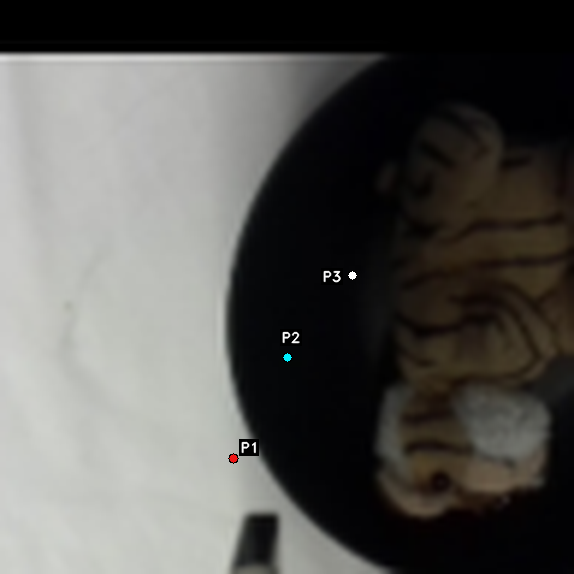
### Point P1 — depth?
29.1 cm

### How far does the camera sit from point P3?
27.5 cm

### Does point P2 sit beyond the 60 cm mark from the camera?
nope

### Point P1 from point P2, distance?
6.6 cm

